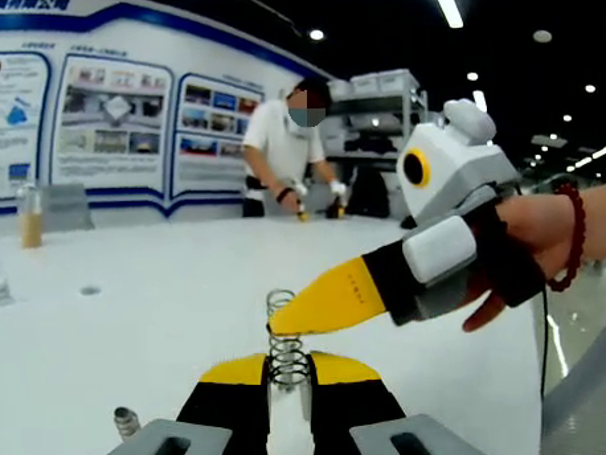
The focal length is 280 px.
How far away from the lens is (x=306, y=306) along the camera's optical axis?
111 mm

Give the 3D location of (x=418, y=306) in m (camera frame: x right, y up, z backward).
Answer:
(0.055, -0.037, -0.121)

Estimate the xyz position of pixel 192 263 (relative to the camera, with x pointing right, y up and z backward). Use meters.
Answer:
(-0.248, -0.083, -0.596)

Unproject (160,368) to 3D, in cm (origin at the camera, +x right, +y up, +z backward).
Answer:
(-14.2, -14.6, -23.5)

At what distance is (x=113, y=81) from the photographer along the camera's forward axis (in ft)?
5.048

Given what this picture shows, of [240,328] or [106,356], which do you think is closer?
[106,356]

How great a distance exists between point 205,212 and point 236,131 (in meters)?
0.832

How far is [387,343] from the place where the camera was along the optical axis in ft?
1.086

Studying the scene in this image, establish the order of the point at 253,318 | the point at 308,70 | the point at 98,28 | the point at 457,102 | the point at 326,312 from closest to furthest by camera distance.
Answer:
the point at 326,312 → the point at 457,102 → the point at 253,318 → the point at 98,28 → the point at 308,70

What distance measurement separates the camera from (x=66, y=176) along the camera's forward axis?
1440 mm

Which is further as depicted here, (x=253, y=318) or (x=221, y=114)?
(x=221, y=114)

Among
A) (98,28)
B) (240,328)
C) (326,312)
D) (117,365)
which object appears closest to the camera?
(326,312)

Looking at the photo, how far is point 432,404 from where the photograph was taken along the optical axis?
0.211 meters

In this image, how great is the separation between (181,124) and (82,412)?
7.722ft

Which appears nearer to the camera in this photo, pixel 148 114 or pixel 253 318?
pixel 253 318

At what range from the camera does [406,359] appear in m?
0.293

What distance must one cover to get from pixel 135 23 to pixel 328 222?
218.5 centimetres

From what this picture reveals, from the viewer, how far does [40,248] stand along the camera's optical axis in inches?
20.27

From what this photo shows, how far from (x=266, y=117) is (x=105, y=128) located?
1253mm

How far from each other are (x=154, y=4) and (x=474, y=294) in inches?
108.01

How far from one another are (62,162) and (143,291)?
1.806m

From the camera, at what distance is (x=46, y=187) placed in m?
1.112

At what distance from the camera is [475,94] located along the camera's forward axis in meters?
3.855
